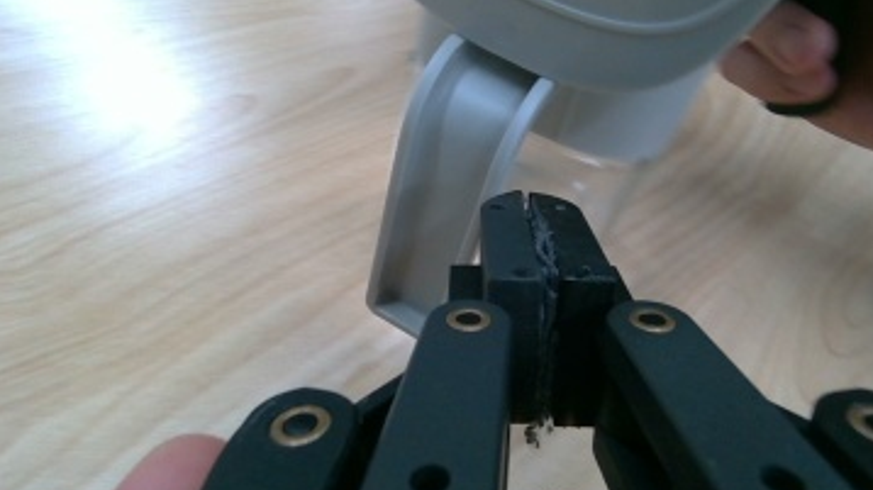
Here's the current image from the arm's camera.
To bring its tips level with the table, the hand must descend 6 cm.
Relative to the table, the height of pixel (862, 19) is 9 cm.
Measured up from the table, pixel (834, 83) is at 7 cm.
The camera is 14 cm above the table.
